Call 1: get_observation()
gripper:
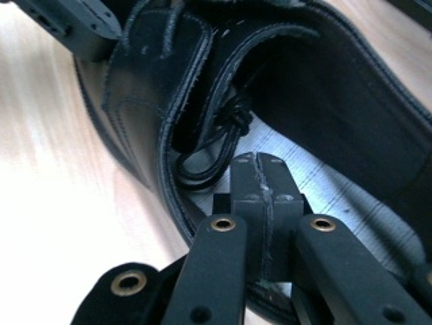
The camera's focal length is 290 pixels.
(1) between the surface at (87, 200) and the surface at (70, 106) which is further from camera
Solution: the surface at (70, 106)
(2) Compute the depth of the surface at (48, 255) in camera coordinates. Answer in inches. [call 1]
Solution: 7.2 inches
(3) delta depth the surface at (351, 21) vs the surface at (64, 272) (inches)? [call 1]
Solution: 1.3 inches
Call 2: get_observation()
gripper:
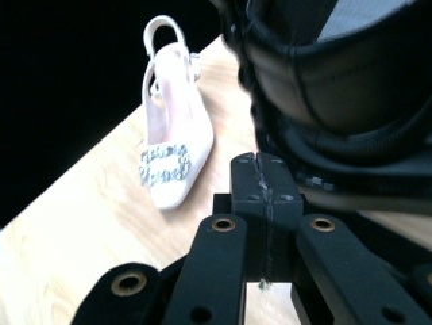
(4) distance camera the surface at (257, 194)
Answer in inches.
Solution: 3.3 inches
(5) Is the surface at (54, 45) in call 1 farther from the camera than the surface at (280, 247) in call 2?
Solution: yes
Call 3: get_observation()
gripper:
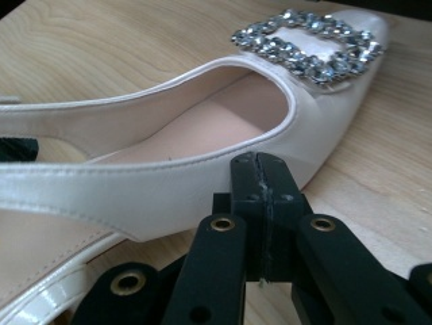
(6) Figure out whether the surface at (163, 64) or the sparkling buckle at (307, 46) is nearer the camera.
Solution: the sparkling buckle at (307, 46)
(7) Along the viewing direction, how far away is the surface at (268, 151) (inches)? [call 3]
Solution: 4.5 inches
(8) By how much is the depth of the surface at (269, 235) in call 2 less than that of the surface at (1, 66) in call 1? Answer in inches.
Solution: 6.9 inches
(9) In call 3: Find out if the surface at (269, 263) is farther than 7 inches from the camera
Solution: no
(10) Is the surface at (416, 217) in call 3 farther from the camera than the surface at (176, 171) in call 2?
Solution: no
